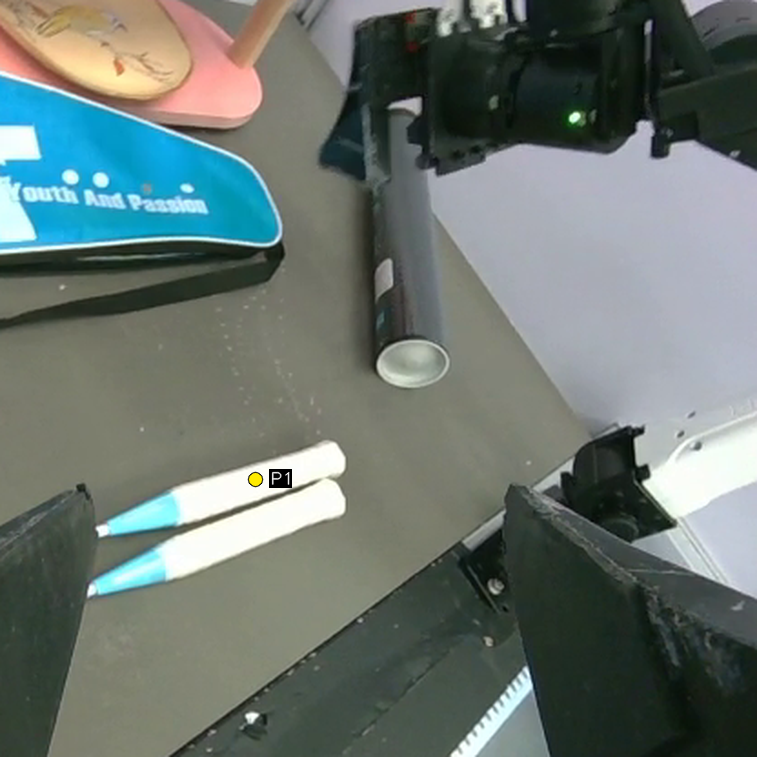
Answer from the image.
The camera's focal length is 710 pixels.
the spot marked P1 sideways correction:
Left: 3 cm
